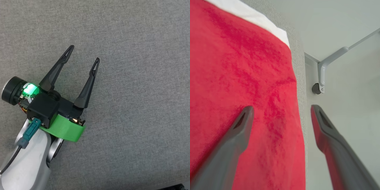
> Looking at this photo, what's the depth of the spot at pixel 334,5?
0.565m.
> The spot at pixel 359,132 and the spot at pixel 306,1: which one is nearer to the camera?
The spot at pixel 306,1.
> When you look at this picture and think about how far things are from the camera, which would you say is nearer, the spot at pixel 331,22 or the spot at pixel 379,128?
The spot at pixel 331,22.
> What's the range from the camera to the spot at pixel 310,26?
0.647m.
